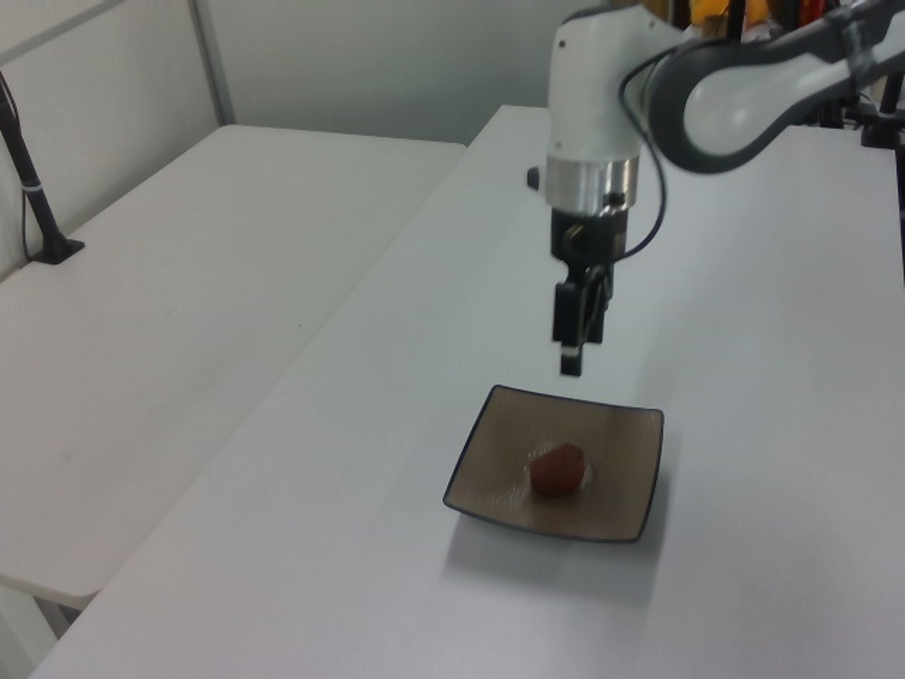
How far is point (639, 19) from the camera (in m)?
0.75
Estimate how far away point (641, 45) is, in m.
0.76
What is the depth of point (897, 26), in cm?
67.4
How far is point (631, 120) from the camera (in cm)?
78.3
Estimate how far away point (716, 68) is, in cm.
67.6
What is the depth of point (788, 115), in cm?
69.2
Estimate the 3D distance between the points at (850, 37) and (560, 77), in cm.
23.6
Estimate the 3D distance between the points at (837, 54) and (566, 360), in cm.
35.6
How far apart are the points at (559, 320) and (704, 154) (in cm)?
20.8
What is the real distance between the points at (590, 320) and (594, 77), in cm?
23.0
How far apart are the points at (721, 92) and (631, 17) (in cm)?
12.5
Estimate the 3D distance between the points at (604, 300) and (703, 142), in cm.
25.1
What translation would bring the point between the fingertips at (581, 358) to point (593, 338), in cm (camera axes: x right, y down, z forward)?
1.7, -2.1, 3.4
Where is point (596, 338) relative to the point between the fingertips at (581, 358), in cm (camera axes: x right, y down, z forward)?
2.0, -2.1, 3.2
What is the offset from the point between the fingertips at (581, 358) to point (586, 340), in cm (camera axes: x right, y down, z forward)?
1.0, -1.9, 3.8
